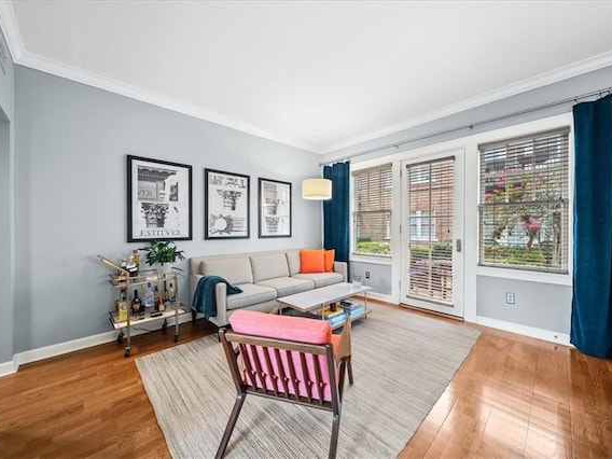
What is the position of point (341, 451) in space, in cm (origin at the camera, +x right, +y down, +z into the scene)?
(19, 120, 145)

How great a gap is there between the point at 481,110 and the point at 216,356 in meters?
4.10

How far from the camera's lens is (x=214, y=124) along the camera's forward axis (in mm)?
3810

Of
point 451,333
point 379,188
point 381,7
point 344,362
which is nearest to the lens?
point 344,362

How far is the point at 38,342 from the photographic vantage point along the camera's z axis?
2.57 meters

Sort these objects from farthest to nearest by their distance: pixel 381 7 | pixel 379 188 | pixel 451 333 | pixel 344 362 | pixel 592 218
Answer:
pixel 379 188 > pixel 451 333 > pixel 592 218 > pixel 381 7 > pixel 344 362

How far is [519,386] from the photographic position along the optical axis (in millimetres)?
2015

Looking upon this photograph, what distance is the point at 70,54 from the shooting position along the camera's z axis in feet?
8.23

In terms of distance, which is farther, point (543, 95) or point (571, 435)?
point (543, 95)

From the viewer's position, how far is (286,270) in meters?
4.31

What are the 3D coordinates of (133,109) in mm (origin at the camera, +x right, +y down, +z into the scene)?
(-1967, -1370, 3114)

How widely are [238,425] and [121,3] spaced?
296cm

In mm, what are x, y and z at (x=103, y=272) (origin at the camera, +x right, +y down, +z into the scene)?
(-2140, 453, 2907)

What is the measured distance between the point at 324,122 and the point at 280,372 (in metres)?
3.52

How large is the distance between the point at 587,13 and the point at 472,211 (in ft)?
6.40

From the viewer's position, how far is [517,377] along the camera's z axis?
2132 mm

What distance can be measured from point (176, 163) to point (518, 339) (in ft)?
14.6

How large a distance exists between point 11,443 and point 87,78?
3.07 meters

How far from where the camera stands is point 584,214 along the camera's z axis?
97.9 inches

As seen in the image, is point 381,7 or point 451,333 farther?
point 451,333

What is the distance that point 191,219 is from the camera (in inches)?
140

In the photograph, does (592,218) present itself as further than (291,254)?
No

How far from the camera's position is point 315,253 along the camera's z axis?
179 inches
